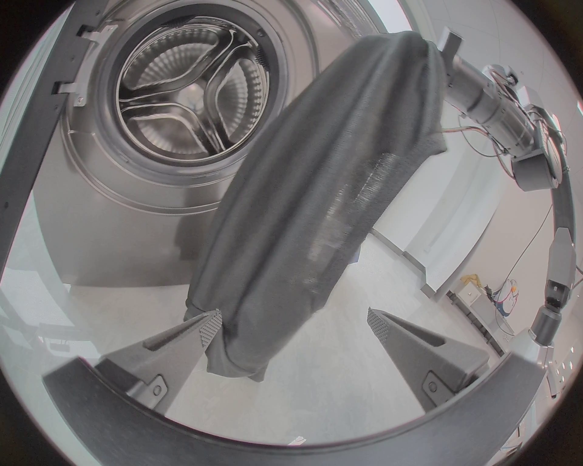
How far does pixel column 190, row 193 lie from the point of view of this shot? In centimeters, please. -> 26.0 cm
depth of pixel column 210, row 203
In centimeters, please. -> 29.4 cm
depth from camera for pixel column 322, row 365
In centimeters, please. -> 35.7 cm
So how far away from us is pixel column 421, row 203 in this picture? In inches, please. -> 70.3 in
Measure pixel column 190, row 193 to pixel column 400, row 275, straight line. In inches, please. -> 68.3 in
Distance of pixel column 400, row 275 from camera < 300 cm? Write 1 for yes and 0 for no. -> 1
